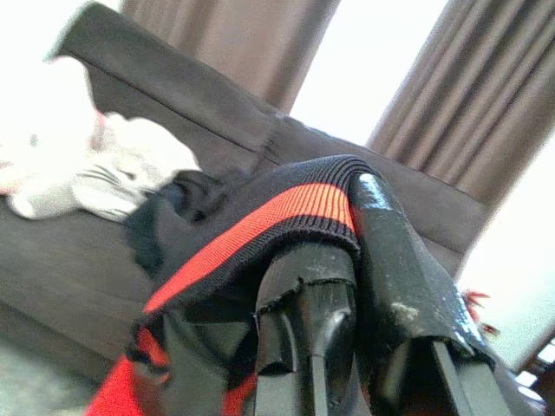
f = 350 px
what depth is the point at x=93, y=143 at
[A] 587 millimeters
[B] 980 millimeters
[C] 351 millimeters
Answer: [B]
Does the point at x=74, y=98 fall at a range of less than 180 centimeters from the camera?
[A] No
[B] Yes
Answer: [B]
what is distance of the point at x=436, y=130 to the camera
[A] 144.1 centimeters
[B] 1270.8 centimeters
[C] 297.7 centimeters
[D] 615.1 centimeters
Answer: [A]
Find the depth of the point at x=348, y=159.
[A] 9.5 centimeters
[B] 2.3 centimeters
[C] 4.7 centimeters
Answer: [A]
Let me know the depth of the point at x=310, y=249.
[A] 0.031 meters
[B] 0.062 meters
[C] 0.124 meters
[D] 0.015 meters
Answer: [B]
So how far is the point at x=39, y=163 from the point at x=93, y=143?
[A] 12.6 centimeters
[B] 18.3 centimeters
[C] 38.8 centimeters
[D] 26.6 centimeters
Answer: [B]
